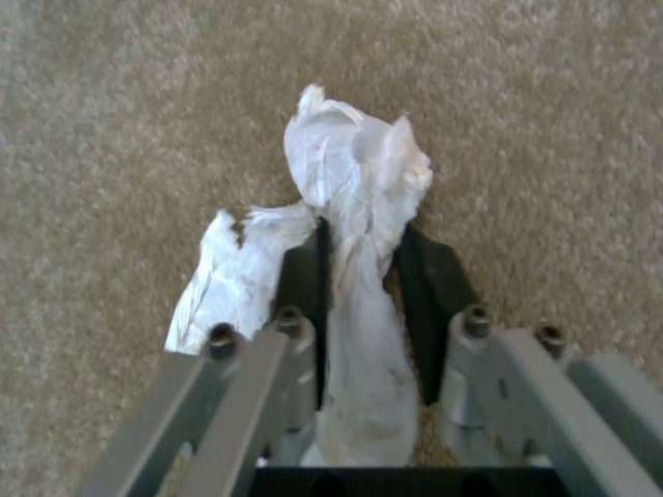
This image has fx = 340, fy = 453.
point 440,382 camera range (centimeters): 9.1
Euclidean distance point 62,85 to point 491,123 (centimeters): 19.1
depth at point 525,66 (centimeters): 12.7
